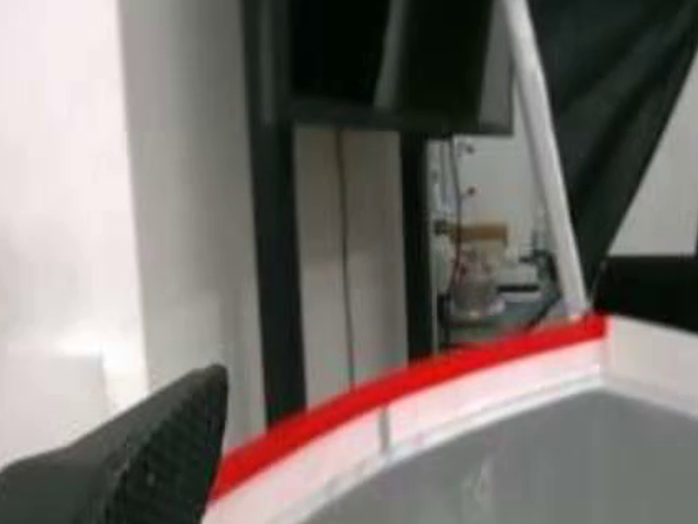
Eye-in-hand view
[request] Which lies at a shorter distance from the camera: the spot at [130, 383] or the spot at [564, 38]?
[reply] The spot at [130, 383].
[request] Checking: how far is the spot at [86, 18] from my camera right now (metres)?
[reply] 0.880 m.
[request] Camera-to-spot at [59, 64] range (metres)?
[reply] 0.895 m.
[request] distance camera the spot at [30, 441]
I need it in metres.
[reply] 0.884 m.
